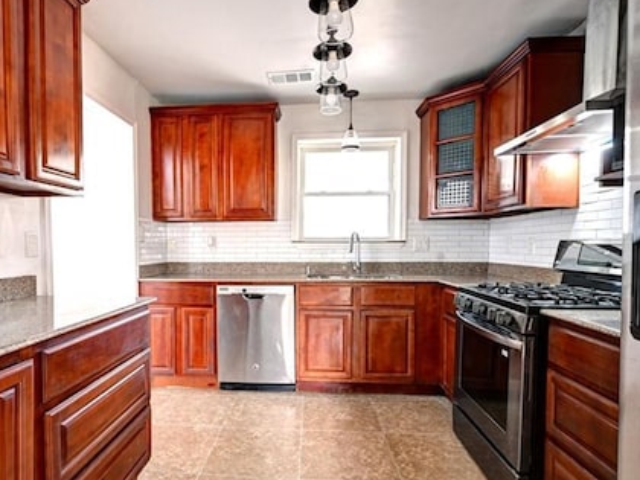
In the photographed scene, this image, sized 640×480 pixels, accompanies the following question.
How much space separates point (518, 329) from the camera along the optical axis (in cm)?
191

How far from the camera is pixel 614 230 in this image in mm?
2401

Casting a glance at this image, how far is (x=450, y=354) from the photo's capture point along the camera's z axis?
3.07 meters

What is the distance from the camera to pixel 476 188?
128 inches

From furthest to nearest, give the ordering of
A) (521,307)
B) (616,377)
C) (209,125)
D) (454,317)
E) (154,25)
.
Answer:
1. (209,125)
2. (454,317)
3. (154,25)
4. (521,307)
5. (616,377)

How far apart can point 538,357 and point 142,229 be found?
2.96 meters

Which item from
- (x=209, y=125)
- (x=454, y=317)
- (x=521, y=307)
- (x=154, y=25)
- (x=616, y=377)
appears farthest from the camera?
(x=209, y=125)

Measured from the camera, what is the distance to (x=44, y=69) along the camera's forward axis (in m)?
1.54

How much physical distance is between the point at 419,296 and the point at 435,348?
427mm

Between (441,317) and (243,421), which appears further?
(441,317)

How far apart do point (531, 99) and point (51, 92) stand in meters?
2.65

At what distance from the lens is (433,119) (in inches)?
139

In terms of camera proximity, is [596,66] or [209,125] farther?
[209,125]

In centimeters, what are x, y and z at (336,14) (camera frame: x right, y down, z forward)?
(6, -96, 177)

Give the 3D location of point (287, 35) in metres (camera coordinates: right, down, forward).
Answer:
(-0.22, -1.27, 2.56)

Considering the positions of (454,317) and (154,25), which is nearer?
(154,25)

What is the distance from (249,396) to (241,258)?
1.32 metres

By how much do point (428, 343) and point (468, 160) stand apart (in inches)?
58.3

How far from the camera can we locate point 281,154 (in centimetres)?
386

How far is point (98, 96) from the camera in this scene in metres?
2.60

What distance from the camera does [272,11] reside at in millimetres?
2276

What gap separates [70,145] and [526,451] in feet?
8.06

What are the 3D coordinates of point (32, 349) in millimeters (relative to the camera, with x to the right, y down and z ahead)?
(-887, 338, 1136)
